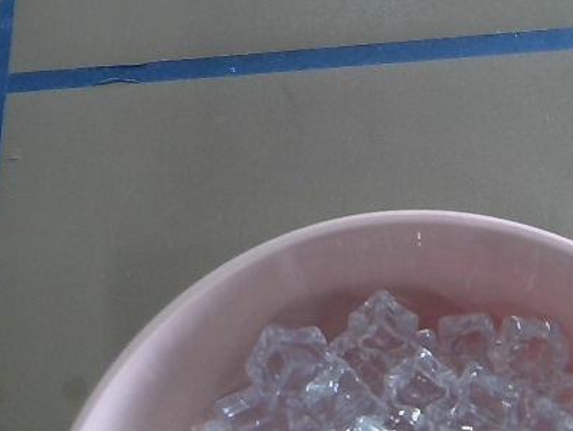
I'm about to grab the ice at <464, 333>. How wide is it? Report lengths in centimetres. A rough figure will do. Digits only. 2
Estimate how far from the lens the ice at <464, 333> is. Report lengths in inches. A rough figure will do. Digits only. 9
